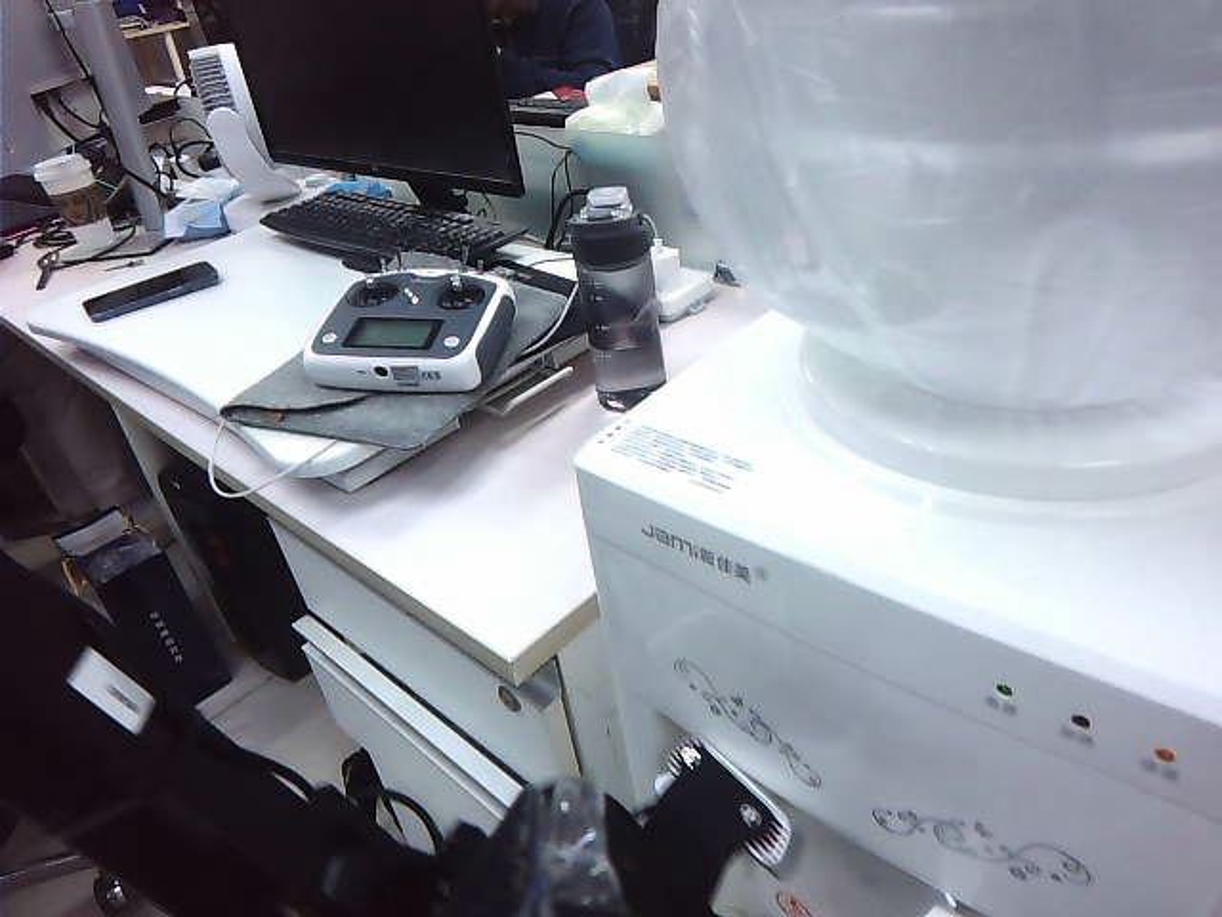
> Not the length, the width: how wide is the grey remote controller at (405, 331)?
~17.6 centimetres
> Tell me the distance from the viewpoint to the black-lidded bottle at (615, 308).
~78.8 centimetres
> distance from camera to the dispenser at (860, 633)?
~32.3 centimetres
